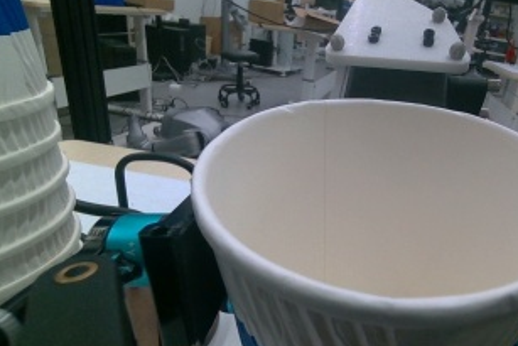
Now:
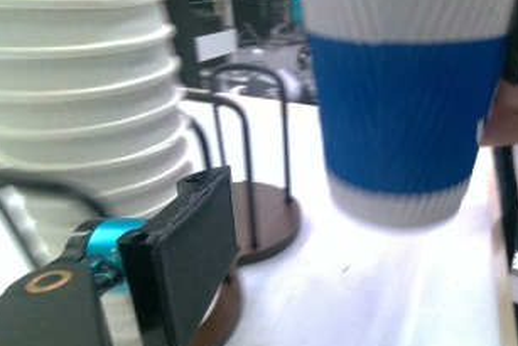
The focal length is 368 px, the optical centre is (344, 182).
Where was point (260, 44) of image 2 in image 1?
[178, 79]
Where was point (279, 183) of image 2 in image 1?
hidden
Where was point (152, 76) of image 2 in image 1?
[44, 229]
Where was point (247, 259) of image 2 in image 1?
out of view
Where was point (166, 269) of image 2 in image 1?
on the gripper
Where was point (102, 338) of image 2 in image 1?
on the gripper
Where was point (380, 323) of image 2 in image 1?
out of view
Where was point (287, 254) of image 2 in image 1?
out of view
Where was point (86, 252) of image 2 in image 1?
on the gripper
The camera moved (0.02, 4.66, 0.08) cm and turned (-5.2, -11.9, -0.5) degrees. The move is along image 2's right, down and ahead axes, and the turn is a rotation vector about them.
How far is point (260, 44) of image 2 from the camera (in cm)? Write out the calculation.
In image 1: (178, 79)
Lens distortion: small
With the camera's turn undone = (178, 79) rotated by (5.2, 11.9, 0.5) degrees = (261, 49)
Parallax in y = 49 - 44 = 5 px, too small to triangulate
Estimated depth ≈ 352.9 cm
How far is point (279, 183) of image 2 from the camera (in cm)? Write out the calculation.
In image 1: hidden, so can't triangulate
Estimated depth ≈ 39.3 cm
